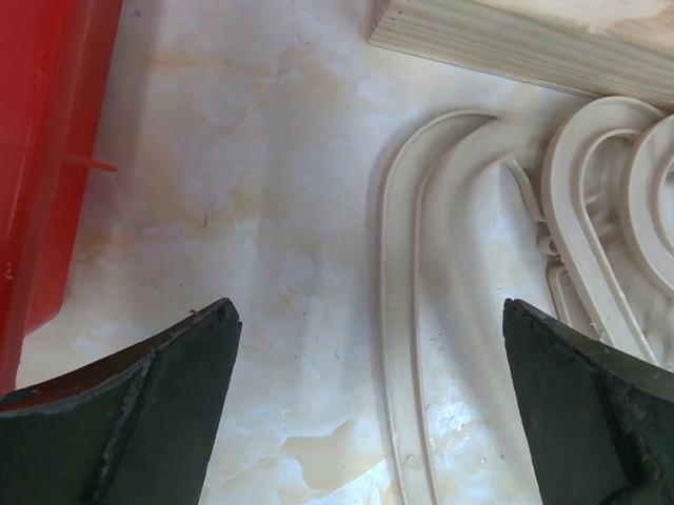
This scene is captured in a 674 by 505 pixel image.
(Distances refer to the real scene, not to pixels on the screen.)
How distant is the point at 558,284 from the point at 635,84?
0.277ft

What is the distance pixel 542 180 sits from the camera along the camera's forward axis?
0.178 meters

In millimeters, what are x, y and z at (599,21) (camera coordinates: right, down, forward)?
(81, -71, 133)

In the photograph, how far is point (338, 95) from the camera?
0.581 ft

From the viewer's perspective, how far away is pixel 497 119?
0.185m

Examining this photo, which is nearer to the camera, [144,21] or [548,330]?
[548,330]

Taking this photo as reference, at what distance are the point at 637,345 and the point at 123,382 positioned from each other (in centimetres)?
19.1

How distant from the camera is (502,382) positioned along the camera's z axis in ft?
0.643

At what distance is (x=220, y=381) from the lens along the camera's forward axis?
13.5 centimetres

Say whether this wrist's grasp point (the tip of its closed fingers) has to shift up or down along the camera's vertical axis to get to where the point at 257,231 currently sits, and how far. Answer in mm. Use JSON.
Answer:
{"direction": "up", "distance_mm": 27}

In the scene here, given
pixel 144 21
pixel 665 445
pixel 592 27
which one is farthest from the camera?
pixel 144 21

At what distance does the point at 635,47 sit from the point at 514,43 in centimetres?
3.8

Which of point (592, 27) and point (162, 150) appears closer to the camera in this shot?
point (592, 27)

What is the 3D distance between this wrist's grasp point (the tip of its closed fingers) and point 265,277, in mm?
51

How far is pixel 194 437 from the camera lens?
116 millimetres

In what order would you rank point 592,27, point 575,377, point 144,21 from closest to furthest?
point 575,377 → point 592,27 → point 144,21

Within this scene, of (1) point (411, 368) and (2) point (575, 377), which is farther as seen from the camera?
(1) point (411, 368)

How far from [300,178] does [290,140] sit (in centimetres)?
1.5

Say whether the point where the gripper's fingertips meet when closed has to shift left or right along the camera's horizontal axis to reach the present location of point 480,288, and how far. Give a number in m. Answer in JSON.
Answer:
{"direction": "right", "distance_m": 0.051}

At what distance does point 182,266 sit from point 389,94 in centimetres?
10.4

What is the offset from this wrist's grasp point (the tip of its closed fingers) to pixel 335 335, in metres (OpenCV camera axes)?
(-0.011, 0.014, 0.037)

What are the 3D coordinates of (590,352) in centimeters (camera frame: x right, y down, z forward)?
(5.4, 2.2, 9.3)

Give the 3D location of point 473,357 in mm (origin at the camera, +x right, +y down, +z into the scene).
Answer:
(59, 45, 193)

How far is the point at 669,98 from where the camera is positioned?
172 millimetres

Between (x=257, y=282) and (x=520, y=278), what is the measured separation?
111mm

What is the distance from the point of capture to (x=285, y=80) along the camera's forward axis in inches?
6.87

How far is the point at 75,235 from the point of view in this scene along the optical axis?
168 mm
